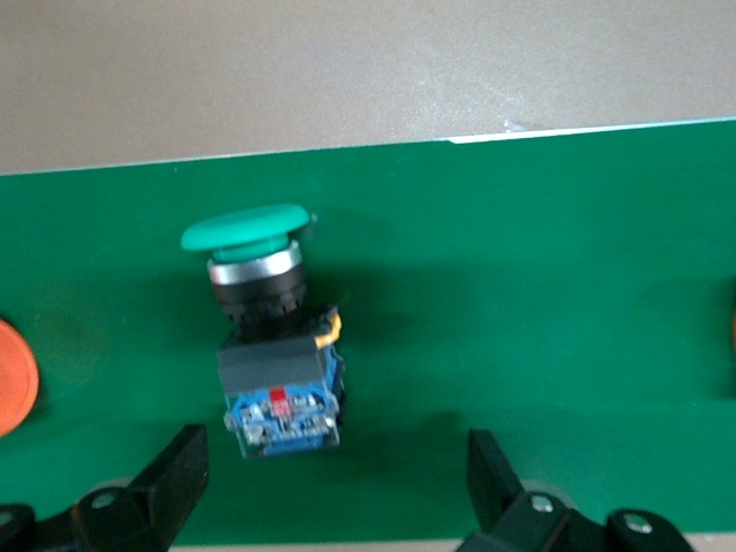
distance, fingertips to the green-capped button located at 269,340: 5.3 centimeters
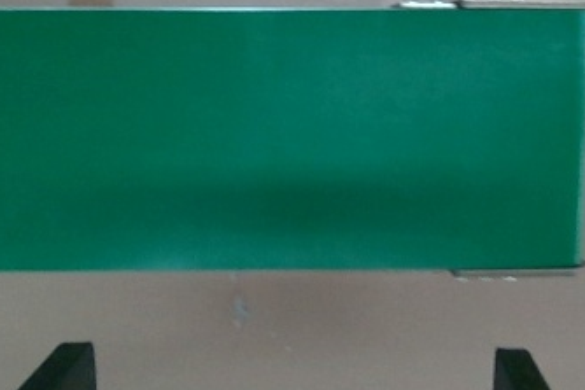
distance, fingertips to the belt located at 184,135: 23.4 centimeters
